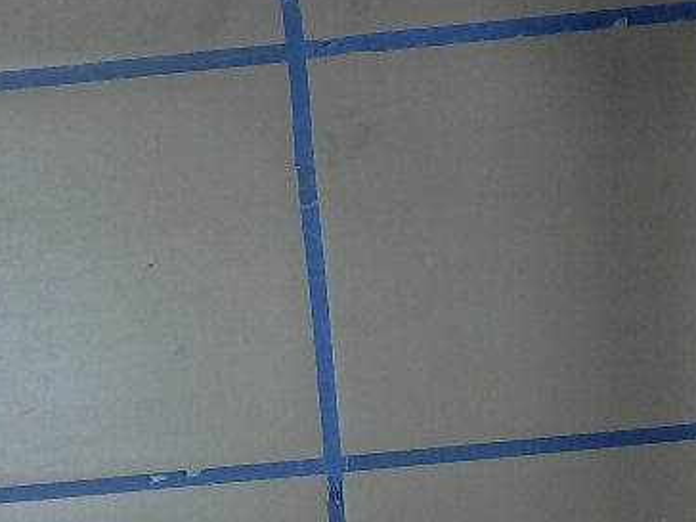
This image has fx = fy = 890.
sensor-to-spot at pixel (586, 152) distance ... 19.8 inches
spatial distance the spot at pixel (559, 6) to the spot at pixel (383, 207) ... 5.6 inches
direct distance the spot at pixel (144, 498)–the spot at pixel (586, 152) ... 12.8 inches
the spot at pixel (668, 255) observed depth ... 20.2 inches
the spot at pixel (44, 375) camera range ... 20.1 inches
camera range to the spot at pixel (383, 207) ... 19.9 inches
